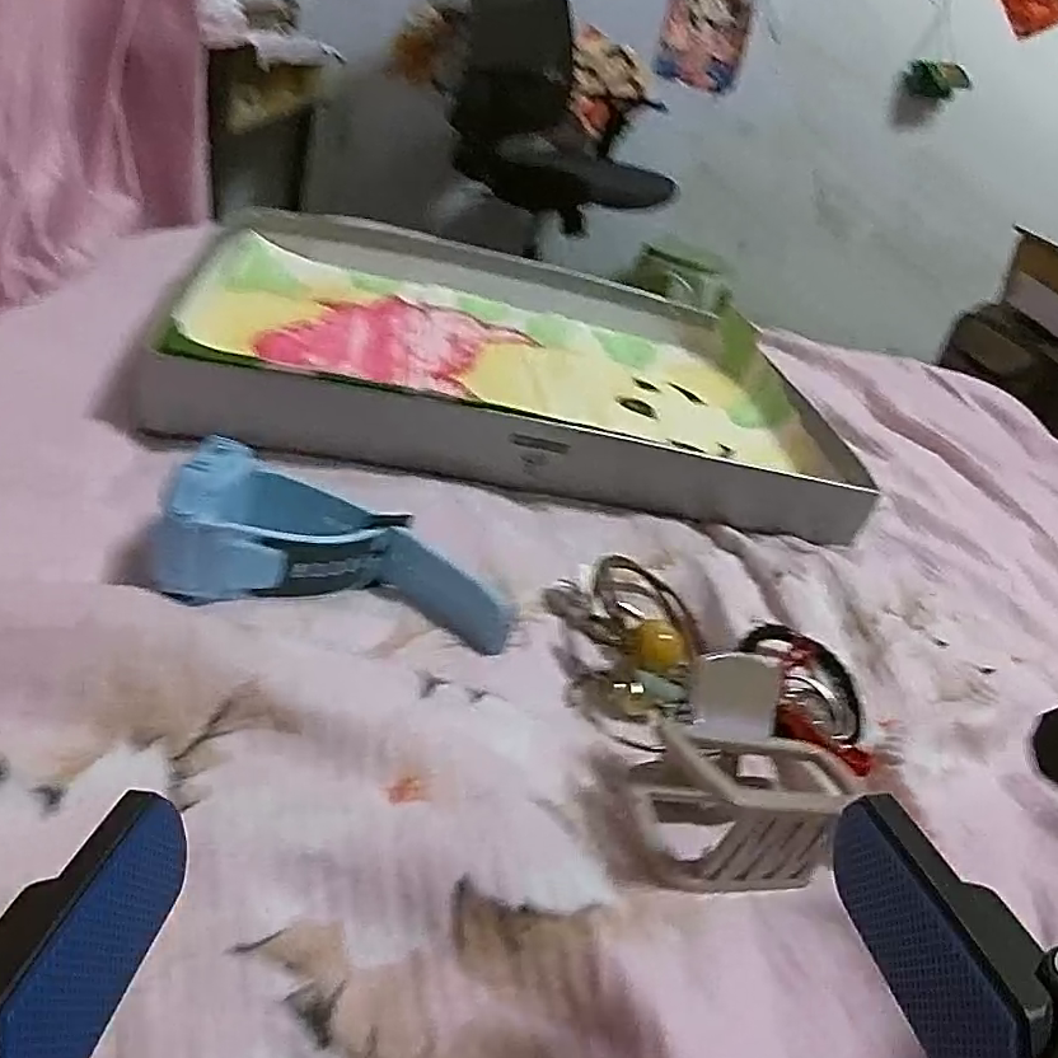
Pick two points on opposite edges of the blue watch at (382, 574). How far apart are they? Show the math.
Real size ≈ 10.2 cm
Opposite edges: (163, 506), (512, 615)
Apparent size = √((512 - 163)² + (615 - 506)²) = 366 px
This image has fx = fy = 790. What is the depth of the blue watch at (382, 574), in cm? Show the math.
Distance = focal length · real size / apparent size = 790 · 10.2 / 366 = 22.0 cm
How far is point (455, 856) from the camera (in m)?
0.147
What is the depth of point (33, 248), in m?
0.640
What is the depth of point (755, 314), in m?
2.298
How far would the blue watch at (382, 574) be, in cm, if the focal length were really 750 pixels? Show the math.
Distance = focal length · real size / apparent size = 750 · 10.2 / 366 = 20.9 cm
